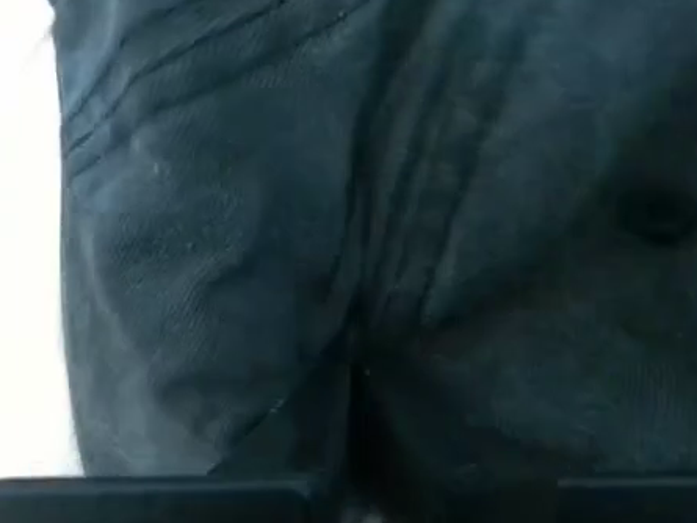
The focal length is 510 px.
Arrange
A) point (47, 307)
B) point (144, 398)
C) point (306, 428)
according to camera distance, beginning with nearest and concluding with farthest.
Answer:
1. point (306, 428)
2. point (144, 398)
3. point (47, 307)

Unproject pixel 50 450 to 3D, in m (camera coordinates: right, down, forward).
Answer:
(-0.102, 0.065, 0.162)

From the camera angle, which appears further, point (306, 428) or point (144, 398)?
point (144, 398)

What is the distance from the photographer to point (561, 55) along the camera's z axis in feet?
0.385

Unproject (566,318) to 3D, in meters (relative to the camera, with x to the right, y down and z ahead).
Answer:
(0.047, 0.013, 0.116)

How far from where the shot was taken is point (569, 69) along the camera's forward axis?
4.62 inches

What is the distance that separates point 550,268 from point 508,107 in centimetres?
3.7

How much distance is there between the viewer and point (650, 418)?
11.2 centimetres

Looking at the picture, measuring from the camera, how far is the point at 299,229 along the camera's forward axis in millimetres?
104

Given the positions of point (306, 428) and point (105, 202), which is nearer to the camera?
point (306, 428)

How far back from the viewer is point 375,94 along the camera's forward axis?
113 millimetres

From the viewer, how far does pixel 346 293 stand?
0.107 metres

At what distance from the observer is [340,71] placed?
11.0 centimetres

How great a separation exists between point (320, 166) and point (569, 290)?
61 millimetres

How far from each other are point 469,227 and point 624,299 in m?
0.038

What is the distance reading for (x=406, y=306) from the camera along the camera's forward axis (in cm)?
10.9

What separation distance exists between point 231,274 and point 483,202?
5.7 centimetres

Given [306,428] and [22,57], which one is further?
[22,57]

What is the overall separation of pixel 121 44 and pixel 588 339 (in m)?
0.121

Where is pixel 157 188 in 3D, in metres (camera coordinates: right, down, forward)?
(-0.040, -0.015, 0.103)

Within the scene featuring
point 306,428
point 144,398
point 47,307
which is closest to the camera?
point 306,428

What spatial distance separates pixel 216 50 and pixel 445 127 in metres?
0.052

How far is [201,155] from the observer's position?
10.3 cm
